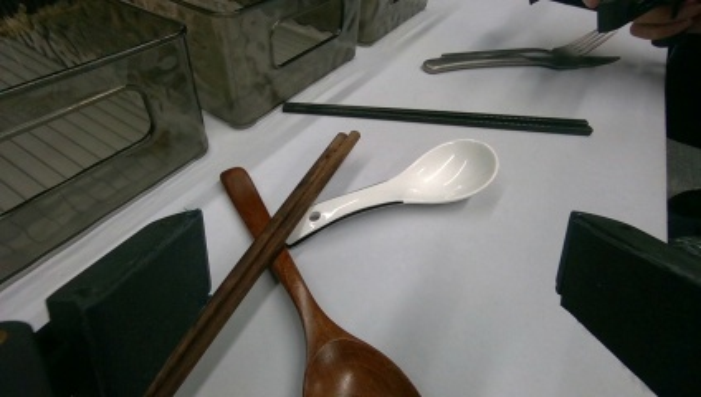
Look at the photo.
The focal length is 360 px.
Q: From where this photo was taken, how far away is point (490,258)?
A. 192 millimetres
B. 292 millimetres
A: A. 192 millimetres
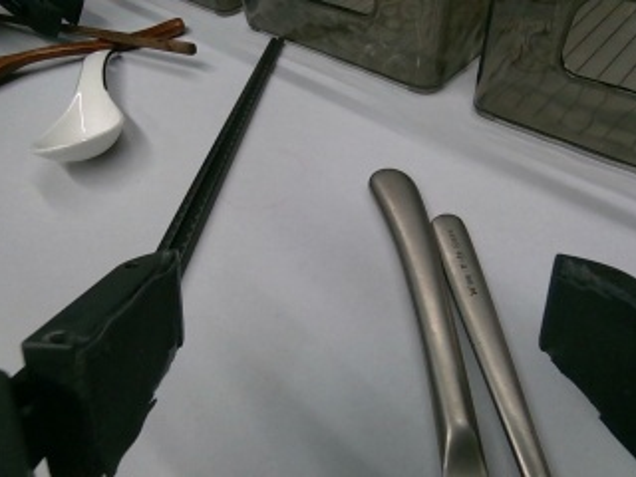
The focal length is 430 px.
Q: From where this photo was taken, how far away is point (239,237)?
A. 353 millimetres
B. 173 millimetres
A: B. 173 millimetres
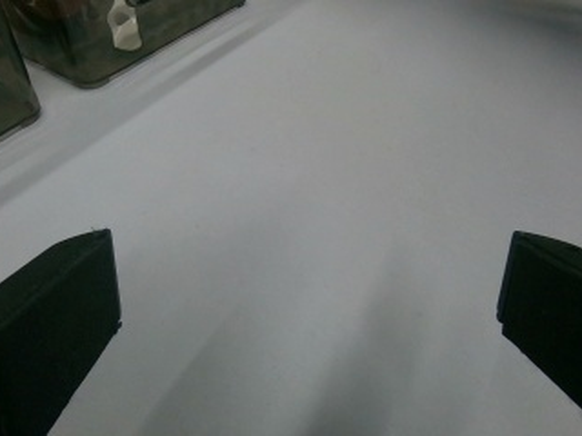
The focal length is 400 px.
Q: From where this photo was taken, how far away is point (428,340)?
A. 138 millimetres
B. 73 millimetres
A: A. 138 millimetres
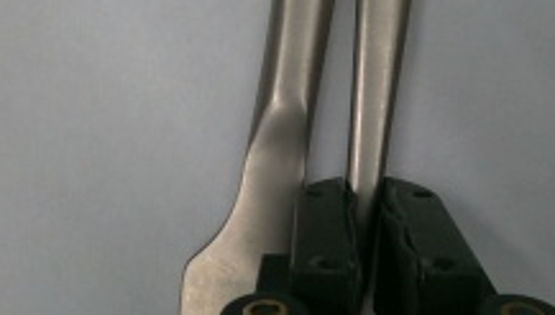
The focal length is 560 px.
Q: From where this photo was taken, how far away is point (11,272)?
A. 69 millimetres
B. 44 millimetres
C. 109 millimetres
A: C. 109 millimetres
